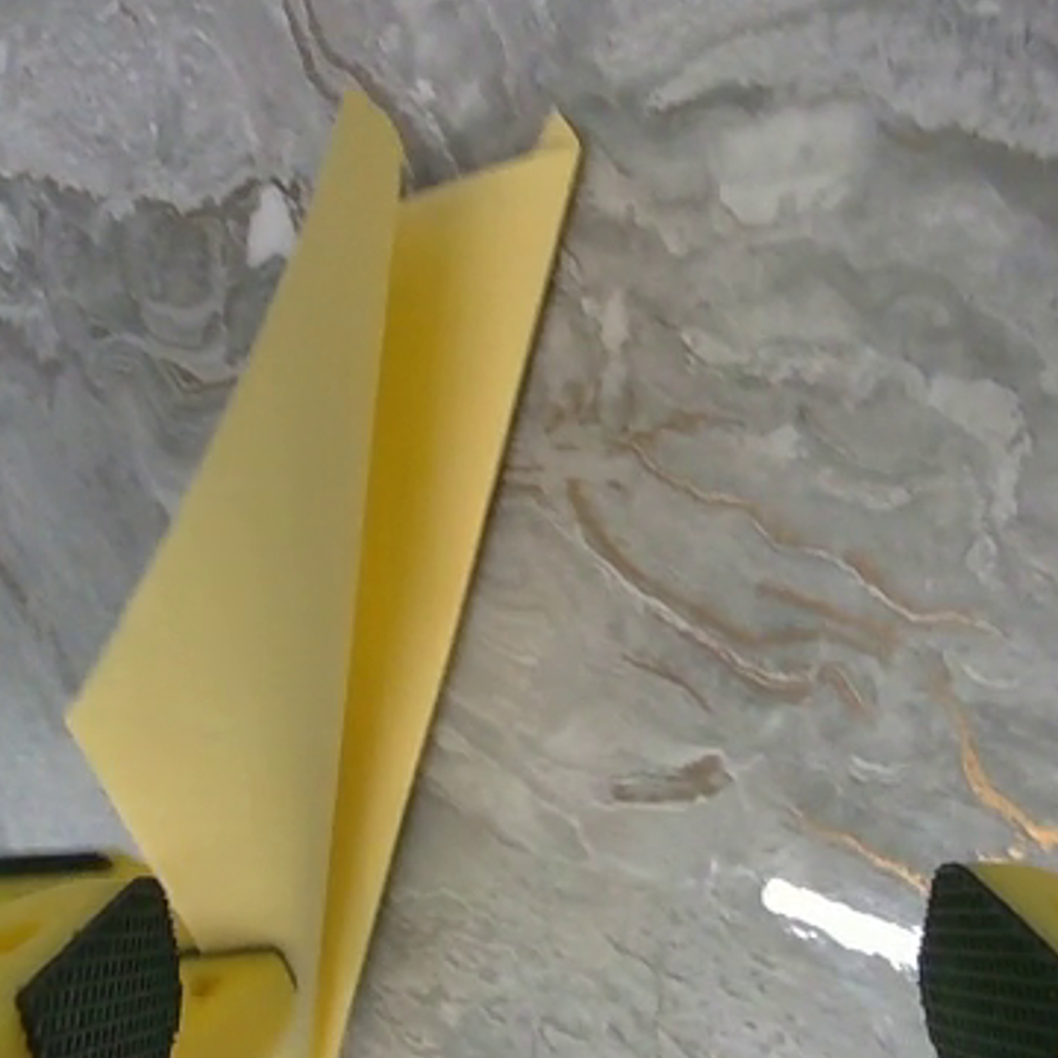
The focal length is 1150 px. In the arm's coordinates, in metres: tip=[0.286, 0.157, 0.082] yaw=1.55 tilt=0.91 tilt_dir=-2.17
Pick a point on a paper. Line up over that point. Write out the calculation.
Paper: at (327, 639)
Going straight down, the gripper lands at: (962, 771)
Error right in the image ≈ -0.092 m
Error up in the image ≈ 0.013 m
Image right, in the arm's axes = (cos(yaw), sin(yaw)) = (cos(1.55), sin(1.55)) = (0.021, 1.000)
Image up, in the arm's axes = (-sin(yaw), cos(yaw)) = (-1.000, 0.021)
Move = error right × image right + error up × image up = -0.092 × (0.021, 1.000) + 0.013 × (-1.000, 0.021) = (-0.015, -0.092) m
New position = tip + move = (0.286, 0.157) + (-0.015, -0.092) = (0.271, 0.065) m
Length of the move = √((-0.015)² + (-0.092)²) = 0.093 m
Lined up before the move (within 0.02 m)? 0.093 ≥ 0.02, so no
